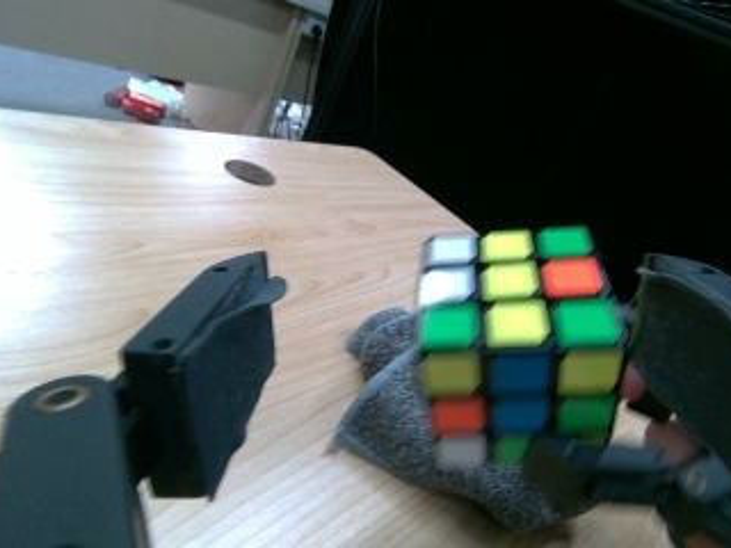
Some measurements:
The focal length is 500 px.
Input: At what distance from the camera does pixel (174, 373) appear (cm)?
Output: 7.0
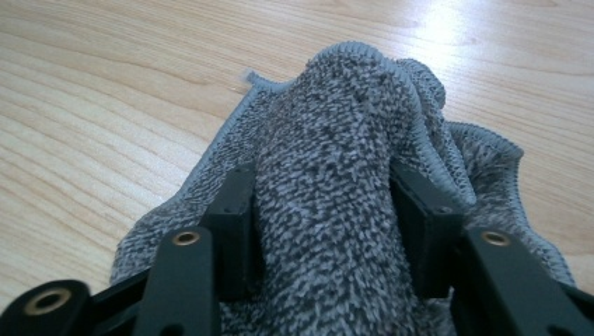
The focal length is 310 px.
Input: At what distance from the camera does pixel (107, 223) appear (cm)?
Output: 11.1
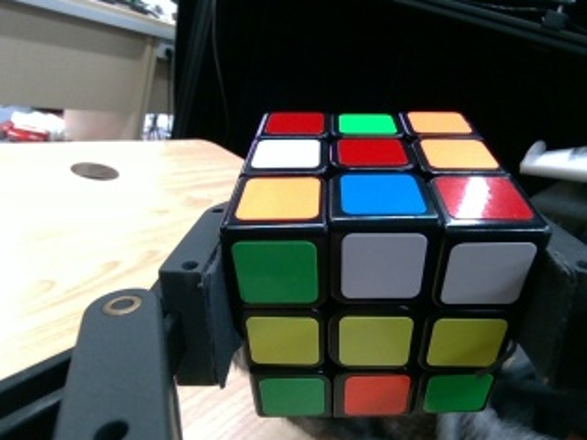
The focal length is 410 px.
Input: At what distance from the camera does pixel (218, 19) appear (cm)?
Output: 137.5
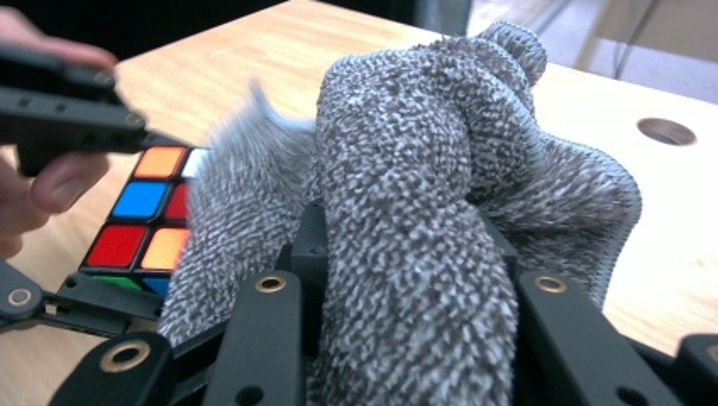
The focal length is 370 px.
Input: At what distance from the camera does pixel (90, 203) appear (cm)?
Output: 27.8
